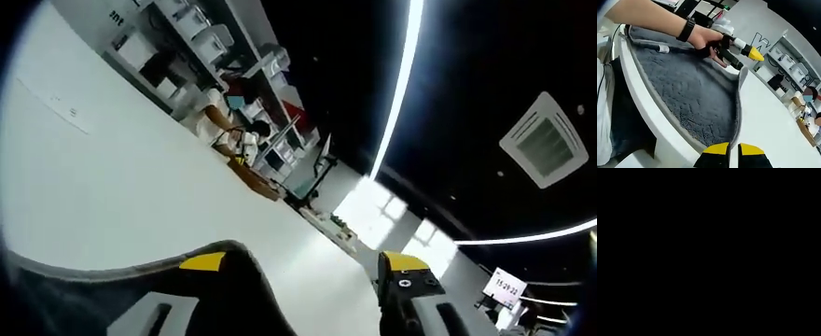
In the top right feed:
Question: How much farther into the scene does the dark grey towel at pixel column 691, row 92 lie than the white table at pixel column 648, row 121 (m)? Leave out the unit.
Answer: 0.08

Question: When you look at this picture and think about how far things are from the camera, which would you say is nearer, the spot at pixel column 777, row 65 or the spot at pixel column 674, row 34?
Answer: spot at pixel column 674, row 34

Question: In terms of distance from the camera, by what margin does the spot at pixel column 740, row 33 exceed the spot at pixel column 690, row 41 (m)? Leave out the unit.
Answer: 2.32

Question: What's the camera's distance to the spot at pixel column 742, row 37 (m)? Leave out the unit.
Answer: 2.60

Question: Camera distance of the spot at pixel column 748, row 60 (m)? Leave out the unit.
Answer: 2.64

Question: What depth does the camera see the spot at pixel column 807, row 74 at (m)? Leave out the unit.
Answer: 1.82

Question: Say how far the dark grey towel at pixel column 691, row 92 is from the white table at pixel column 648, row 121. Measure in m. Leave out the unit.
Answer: 0.09

